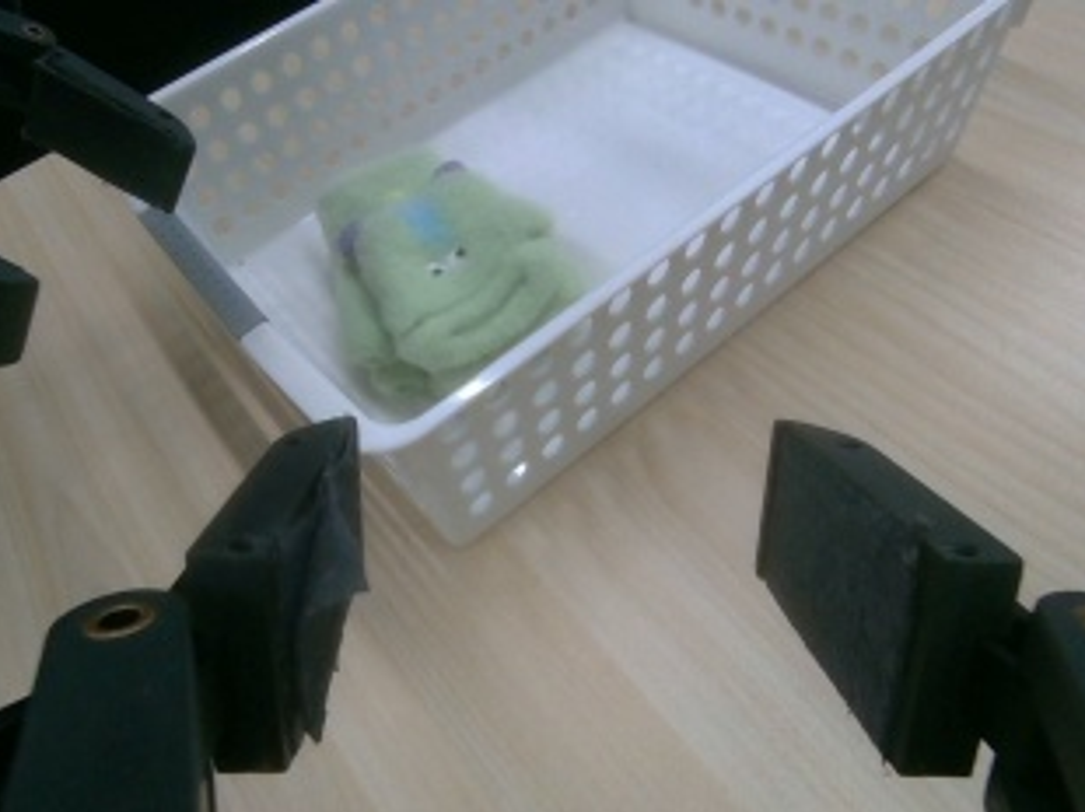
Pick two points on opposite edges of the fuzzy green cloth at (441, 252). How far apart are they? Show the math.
True span ≈ 7.7 cm
Edge pixels: (345, 324), (517, 197)
Span in pixels = √((517 - 345)² + (324 - 197)²) = 214 px
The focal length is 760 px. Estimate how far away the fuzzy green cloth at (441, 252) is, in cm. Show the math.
Depth = focal length × true span / span in pixels = 760 × 7.7 / 214 = 27.3 cm
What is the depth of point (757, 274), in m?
0.259
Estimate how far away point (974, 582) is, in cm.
6.8
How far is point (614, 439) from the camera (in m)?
0.270
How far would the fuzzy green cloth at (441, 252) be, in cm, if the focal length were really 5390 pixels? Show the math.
Depth = focal length × true span / span in pixels = 5390 × 7.7 / 214 = 193.9 cm
